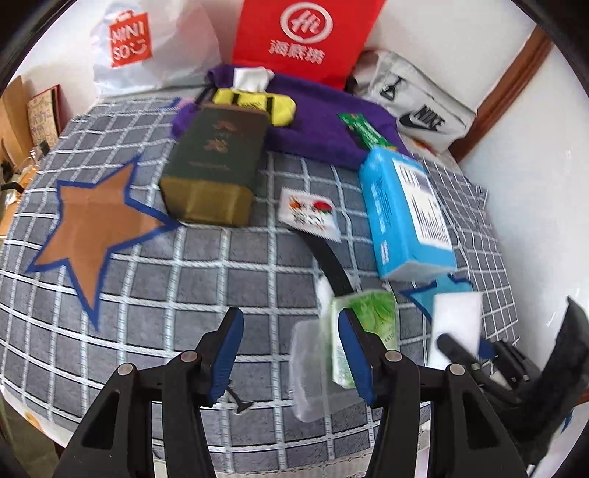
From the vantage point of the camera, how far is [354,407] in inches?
6.49

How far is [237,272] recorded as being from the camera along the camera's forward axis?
7.44 inches

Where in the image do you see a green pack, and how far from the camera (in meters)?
(372, 324), 0.160 meters

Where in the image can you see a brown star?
[96, 224]

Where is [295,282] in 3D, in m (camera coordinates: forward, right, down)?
(0.201, 0.004, 0.025)

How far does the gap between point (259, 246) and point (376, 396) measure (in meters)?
0.16

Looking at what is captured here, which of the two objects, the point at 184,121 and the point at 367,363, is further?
the point at 184,121

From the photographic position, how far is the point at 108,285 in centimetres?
14.7

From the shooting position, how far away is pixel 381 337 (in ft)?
0.53

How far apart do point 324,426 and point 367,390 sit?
129 mm

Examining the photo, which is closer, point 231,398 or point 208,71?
point 231,398

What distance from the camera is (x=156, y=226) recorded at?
183mm

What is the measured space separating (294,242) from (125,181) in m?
0.20

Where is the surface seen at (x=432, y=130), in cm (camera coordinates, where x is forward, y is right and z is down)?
(39.1, 33.1, -29.1)

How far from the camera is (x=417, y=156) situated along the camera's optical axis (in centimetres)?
38.7

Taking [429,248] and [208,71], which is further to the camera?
[208,71]

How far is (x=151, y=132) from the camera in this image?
0.743 feet

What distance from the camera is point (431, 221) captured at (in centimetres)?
21.0

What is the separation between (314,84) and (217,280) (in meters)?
0.39
